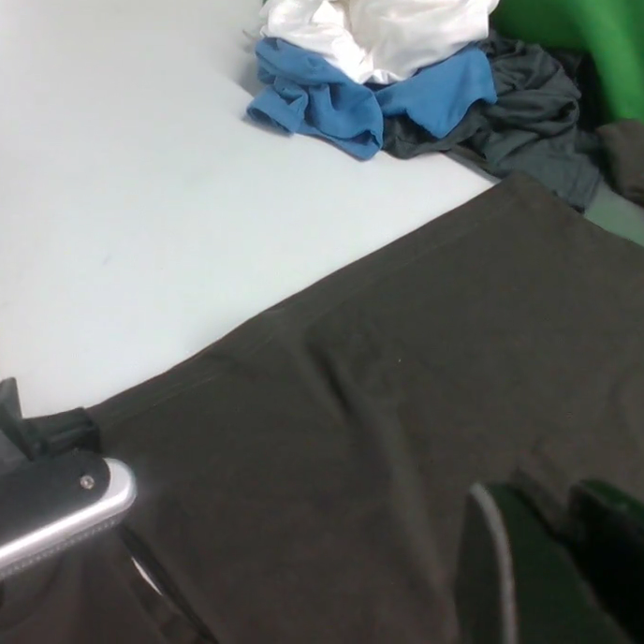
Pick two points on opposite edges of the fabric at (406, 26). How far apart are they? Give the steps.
Real span ≈ 22.0 cm
Endpoints: (263, 26), (488, 26)
Apparent span = 488 - 263 = 225 px
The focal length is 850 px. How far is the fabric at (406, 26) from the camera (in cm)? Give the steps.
Depth = focal length · real span / apparent span = 850 · 22.0 / 225 = 83.1 cm
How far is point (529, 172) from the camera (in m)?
0.79
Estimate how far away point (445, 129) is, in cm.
80.0
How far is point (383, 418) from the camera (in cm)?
58.5
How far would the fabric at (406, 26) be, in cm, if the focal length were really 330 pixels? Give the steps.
Depth = focal length · real span / apparent span = 330 · 22.0 / 225 = 32.3 cm
